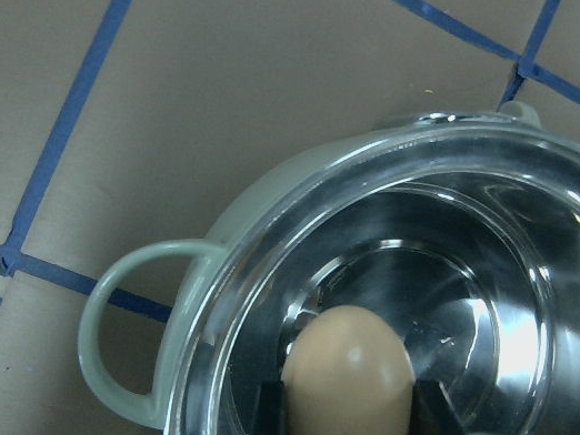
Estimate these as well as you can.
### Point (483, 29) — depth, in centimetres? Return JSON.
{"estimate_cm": 30.0}

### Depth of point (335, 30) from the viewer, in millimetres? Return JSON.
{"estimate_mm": 288}

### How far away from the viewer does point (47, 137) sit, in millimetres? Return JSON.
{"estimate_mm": 269}

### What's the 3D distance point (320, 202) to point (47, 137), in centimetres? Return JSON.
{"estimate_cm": 16.4}

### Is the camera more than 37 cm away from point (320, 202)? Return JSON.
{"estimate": false}

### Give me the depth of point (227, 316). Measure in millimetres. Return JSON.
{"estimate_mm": 180}

